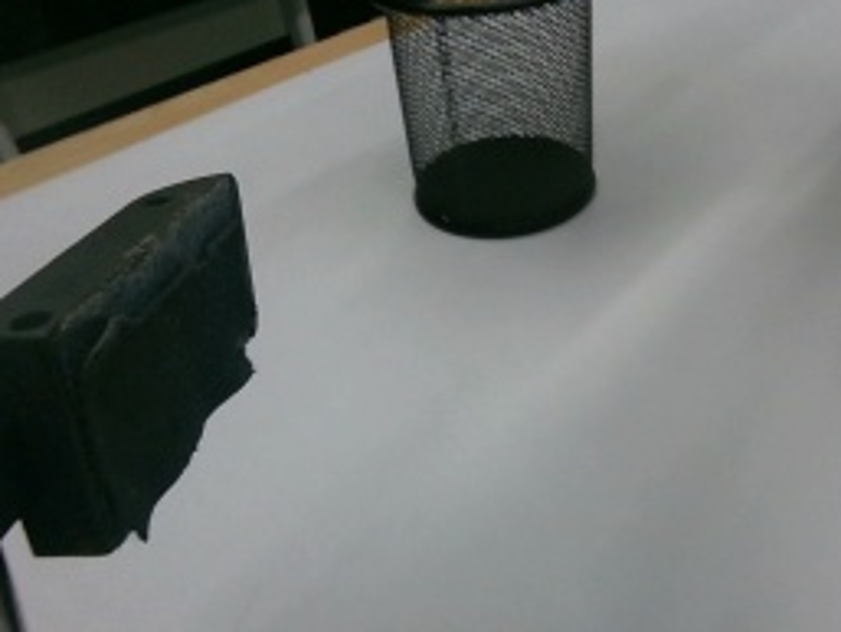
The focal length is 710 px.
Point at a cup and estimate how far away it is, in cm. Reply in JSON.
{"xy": [502, 112], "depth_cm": 27.0}
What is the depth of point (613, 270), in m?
0.276
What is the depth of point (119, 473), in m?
0.068
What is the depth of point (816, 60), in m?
0.429
